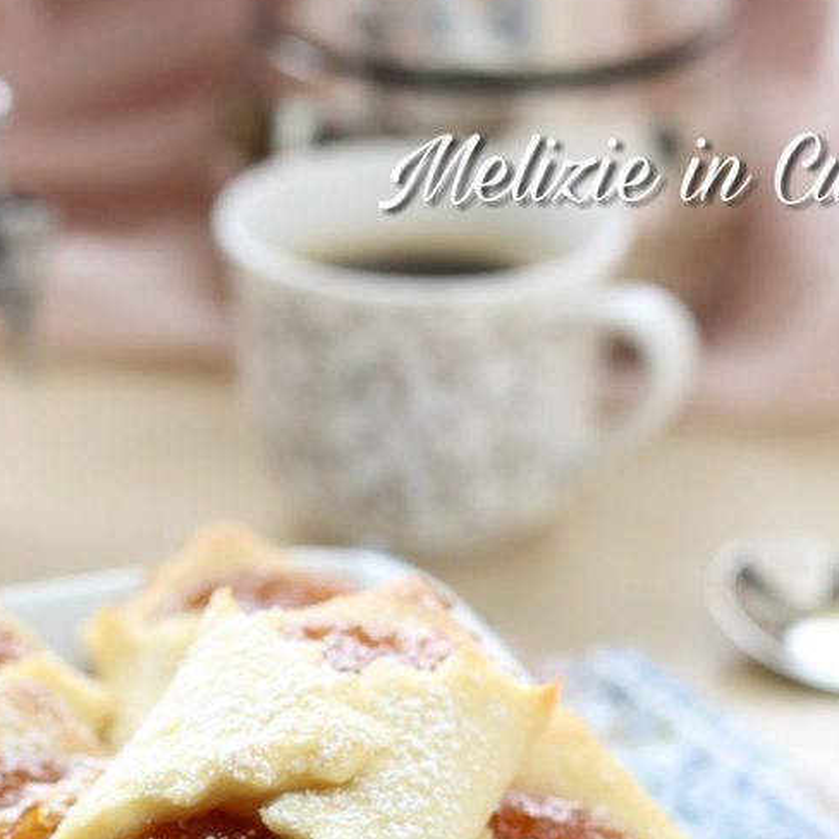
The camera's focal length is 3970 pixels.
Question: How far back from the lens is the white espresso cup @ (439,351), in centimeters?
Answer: Depth: 58.7 centimeters.

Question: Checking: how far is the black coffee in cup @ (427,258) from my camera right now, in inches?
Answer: Maybe 24.1 inches.

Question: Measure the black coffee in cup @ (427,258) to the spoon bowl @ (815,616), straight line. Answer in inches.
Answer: They're about 3.3 inches apart.

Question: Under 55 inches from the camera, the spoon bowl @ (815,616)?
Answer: Yep.

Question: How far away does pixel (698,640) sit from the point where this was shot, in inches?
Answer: Looks like 23.7 inches.

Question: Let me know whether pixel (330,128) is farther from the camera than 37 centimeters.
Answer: Yep.

